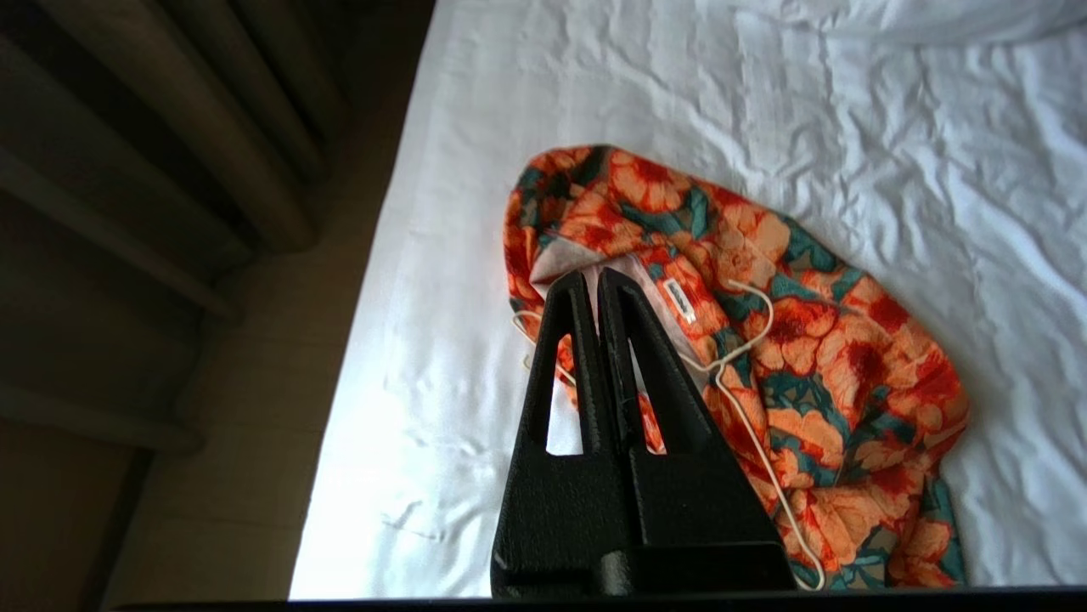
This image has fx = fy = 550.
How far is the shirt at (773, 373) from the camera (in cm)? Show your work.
Physical size ≈ 59.9 cm
Edge pixels: (533, 158), (960, 541)
Size in the image = √((960 - 533)² + (541 - 158)²) = 574 px
Distance from the camera = focal length × physical size / size in the image = 550 × 59.9 / 574 = 57.4 cm
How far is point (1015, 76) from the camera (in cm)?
74.3
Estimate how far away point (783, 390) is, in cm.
57.4
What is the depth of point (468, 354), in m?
0.640
